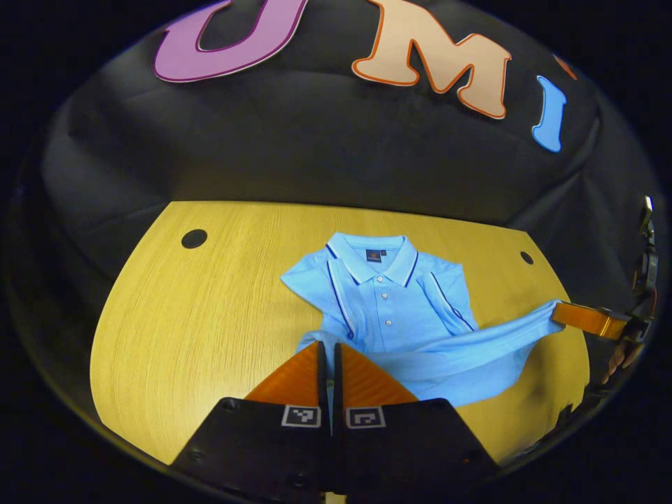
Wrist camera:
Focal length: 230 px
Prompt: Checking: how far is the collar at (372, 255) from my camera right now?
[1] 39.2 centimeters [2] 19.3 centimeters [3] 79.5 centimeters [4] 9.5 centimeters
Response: 1

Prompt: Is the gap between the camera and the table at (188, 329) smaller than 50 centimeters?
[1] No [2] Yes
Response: 2

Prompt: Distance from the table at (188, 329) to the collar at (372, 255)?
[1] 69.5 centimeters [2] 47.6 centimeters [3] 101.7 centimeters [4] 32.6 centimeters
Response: 4

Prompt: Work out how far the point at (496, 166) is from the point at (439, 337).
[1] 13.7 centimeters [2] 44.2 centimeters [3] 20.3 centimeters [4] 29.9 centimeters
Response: 2

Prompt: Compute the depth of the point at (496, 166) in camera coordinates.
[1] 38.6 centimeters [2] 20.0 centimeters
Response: 1

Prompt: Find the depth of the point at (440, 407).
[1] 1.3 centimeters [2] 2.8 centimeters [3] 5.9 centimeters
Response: 3

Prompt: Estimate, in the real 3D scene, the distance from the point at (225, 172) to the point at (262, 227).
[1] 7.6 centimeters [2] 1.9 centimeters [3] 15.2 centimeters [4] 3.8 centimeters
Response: 3

